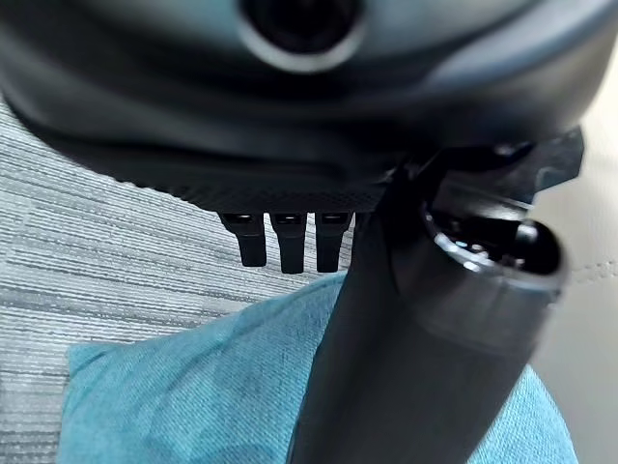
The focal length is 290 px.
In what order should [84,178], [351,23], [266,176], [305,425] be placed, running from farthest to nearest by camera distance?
[84,178] → [305,425] → [266,176] → [351,23]

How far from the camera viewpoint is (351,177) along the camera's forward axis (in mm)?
67

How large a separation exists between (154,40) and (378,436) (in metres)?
0.096

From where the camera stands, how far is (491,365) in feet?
0.201

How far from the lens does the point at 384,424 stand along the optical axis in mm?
75

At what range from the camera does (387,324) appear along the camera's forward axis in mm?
67

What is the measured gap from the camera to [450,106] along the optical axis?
4.7 cm

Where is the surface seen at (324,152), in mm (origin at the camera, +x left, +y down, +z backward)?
(0, -17, -55)

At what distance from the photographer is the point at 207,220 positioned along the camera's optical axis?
728 millimetres

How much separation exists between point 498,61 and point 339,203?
0.050m

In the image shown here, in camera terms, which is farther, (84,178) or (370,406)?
(84,178)

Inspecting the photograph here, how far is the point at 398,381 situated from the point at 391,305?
0.067 ft

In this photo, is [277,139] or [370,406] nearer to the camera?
[277,139]

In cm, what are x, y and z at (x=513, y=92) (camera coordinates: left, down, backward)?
(-3.0, -2.4, -4.6)

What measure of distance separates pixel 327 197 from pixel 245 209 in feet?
0.082

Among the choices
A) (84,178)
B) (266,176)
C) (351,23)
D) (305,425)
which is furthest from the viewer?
(84,178)

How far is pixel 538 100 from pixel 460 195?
0.75 inches

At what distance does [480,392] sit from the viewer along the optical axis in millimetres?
66

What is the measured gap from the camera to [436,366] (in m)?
0.065

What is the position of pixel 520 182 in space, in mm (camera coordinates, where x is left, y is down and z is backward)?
(-40, -12, -60)

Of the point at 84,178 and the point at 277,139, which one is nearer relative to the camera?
the point at 277,139

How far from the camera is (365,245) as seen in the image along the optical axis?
0.073 meters

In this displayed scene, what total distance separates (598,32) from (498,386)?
0.221 feet
